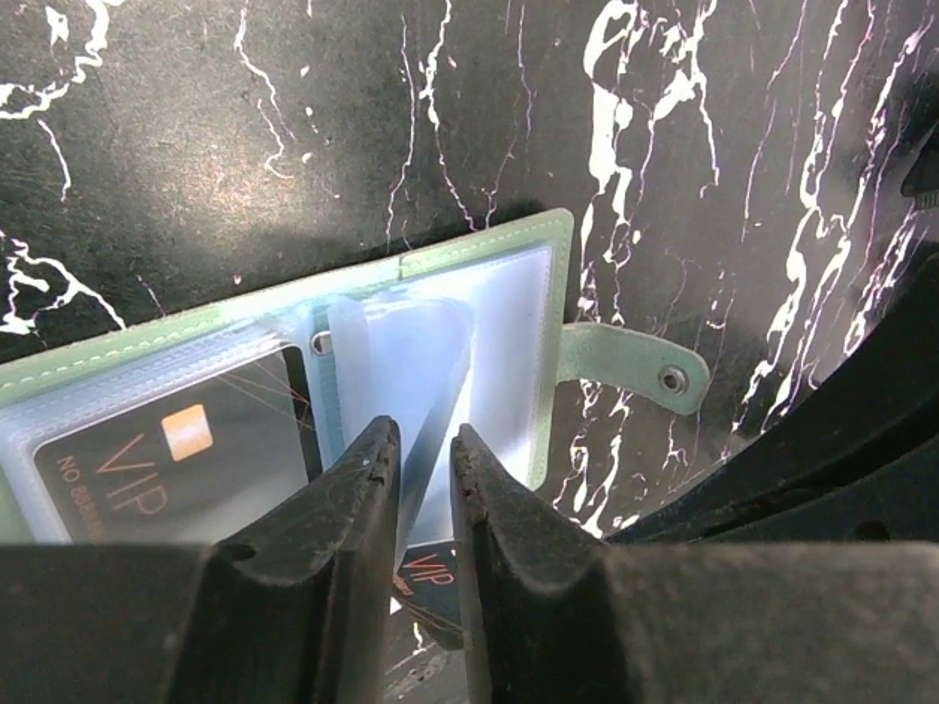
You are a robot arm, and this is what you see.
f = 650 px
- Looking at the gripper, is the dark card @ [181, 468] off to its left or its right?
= left
